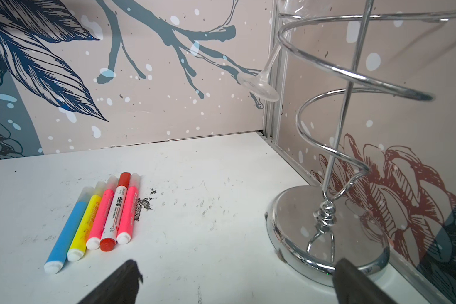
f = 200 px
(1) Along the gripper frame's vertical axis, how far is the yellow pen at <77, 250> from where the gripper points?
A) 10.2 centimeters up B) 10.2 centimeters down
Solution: B
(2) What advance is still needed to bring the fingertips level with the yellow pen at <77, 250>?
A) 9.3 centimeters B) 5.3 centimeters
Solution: A
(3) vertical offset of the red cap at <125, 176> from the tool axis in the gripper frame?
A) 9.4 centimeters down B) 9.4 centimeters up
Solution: A
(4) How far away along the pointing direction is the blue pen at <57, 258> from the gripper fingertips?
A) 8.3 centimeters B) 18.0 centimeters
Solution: A
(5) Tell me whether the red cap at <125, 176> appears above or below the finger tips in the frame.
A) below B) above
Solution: B
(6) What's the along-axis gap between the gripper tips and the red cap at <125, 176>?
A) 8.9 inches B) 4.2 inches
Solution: A
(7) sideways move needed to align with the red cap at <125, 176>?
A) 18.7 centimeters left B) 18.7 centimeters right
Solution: A
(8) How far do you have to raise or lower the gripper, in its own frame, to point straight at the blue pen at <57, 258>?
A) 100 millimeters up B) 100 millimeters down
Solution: B
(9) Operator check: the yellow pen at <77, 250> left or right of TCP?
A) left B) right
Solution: A
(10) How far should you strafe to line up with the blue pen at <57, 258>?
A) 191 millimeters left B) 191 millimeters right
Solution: A
